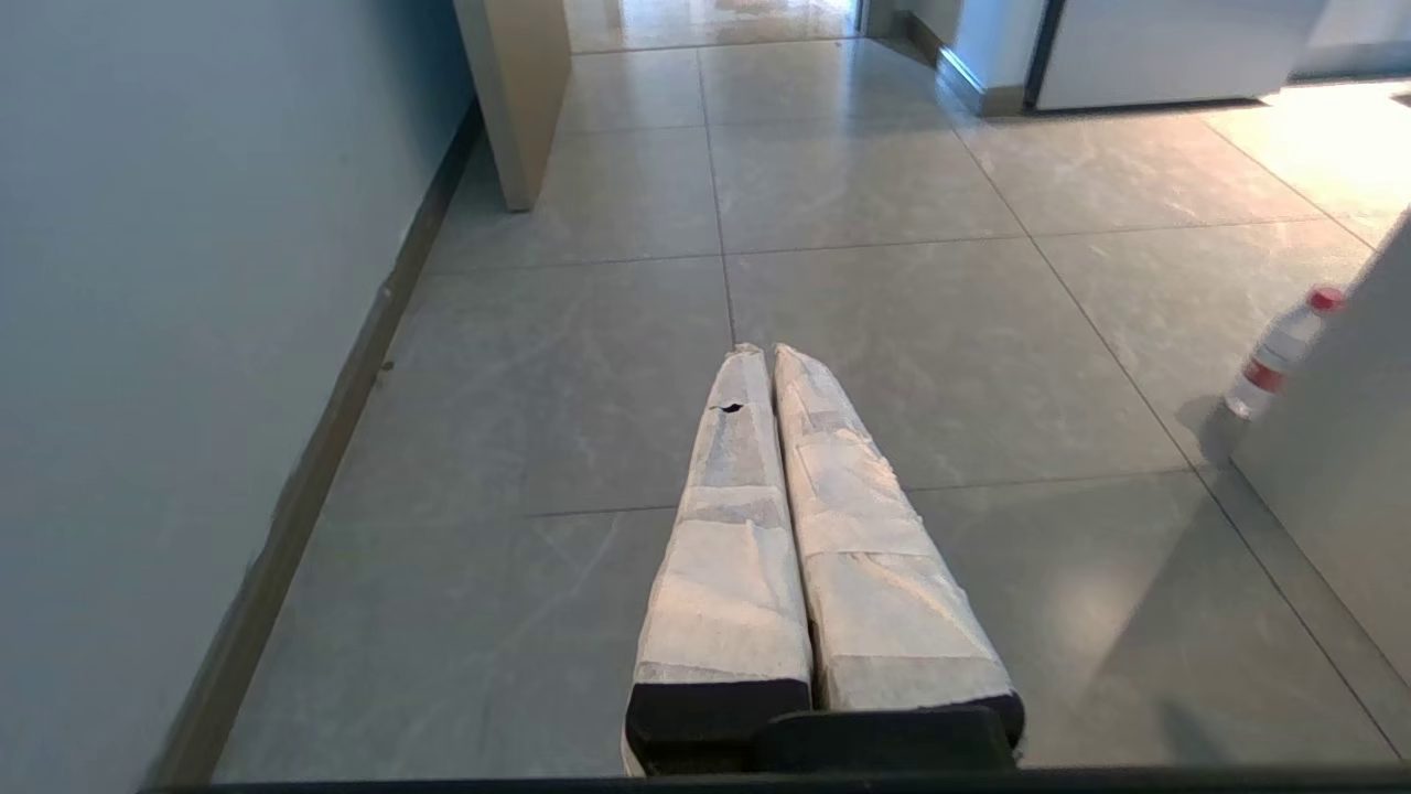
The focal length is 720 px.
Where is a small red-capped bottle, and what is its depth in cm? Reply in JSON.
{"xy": [1279, 353], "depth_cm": 96.3}
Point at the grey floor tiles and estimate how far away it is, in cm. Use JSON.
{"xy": [937, 332], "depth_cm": 121.6}
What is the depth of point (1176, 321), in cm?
121.5
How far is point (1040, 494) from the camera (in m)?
0.964
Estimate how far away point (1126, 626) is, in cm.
82.3
